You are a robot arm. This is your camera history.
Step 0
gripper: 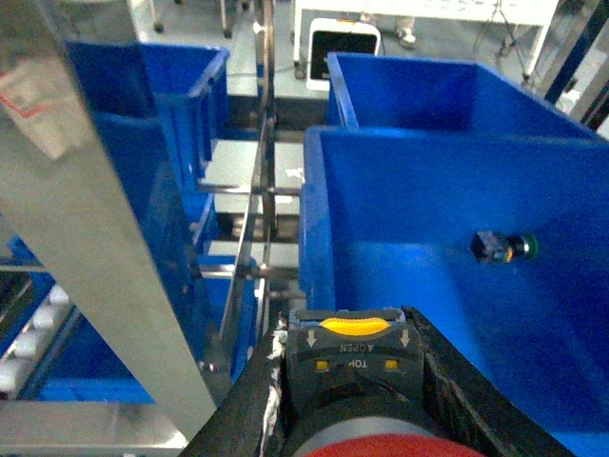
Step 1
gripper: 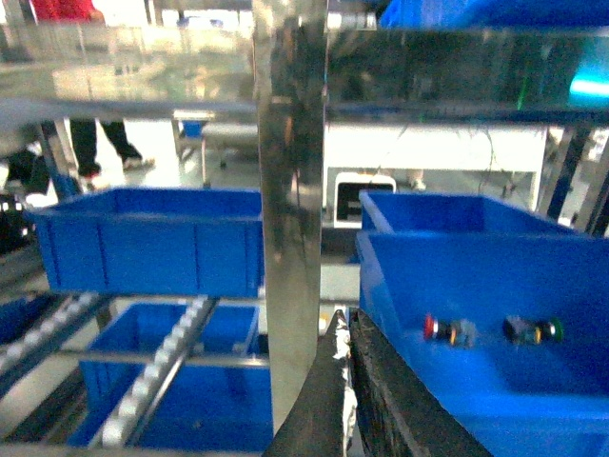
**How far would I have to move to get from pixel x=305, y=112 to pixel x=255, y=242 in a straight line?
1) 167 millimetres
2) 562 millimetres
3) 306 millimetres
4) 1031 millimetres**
2

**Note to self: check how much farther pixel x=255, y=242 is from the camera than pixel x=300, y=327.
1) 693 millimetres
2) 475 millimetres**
2

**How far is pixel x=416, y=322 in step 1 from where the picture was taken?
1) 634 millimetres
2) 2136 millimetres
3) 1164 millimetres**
1

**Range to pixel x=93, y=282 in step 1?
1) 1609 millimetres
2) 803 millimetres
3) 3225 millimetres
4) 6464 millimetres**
2

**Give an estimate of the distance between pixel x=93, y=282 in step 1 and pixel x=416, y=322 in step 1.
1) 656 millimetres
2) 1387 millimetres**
1

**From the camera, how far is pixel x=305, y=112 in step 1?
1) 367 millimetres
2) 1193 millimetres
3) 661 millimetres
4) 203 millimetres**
4

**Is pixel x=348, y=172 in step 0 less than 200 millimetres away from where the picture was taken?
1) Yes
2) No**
2

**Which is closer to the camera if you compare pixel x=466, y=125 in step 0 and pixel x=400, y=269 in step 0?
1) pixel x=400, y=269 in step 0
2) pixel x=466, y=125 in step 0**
1

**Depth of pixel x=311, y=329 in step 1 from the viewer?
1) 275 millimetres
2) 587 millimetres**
1

